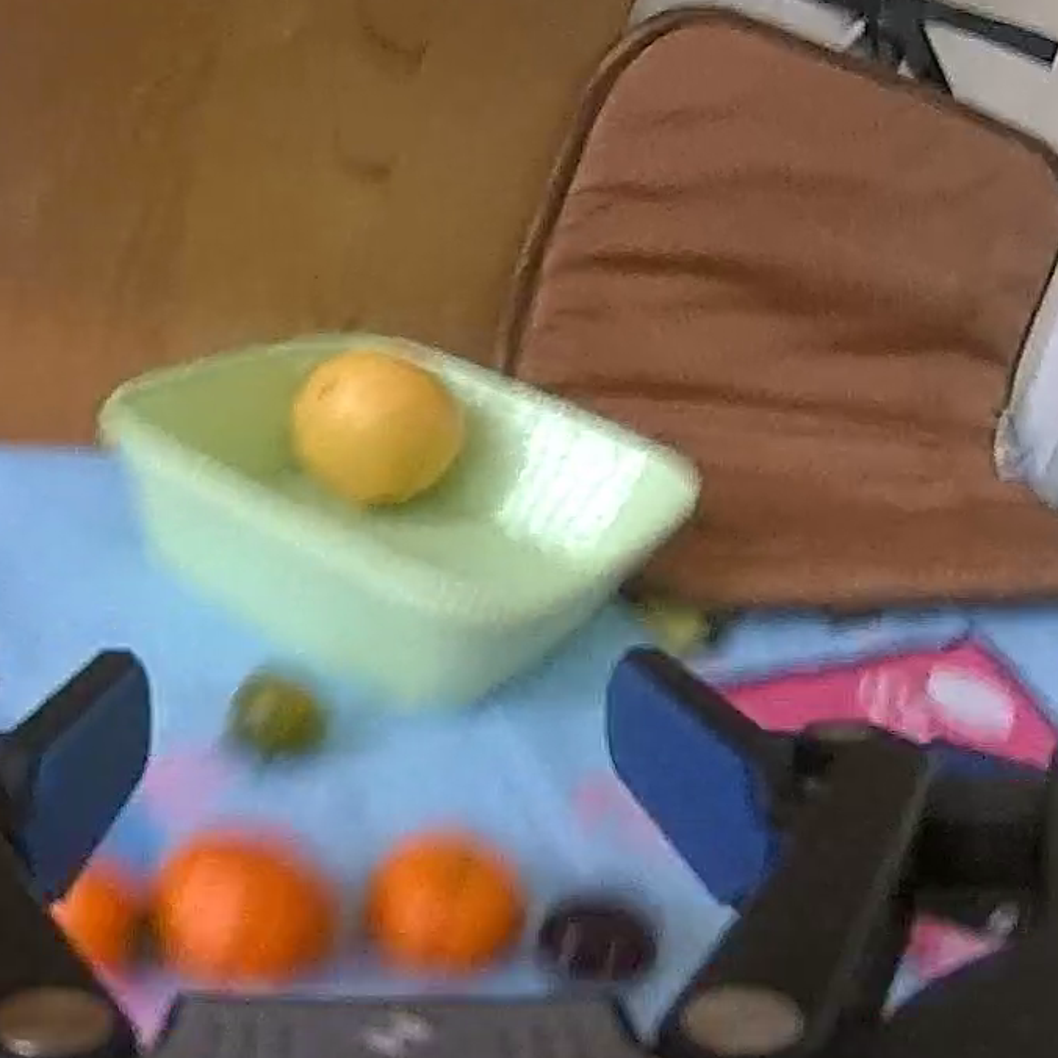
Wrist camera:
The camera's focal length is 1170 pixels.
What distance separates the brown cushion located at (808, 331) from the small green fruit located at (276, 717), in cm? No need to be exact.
41
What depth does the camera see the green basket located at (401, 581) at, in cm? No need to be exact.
32
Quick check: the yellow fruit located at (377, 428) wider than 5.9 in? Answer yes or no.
no
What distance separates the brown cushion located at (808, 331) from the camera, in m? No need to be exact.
0.60
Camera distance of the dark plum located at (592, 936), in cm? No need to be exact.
26
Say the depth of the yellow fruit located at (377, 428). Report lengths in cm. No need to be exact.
43
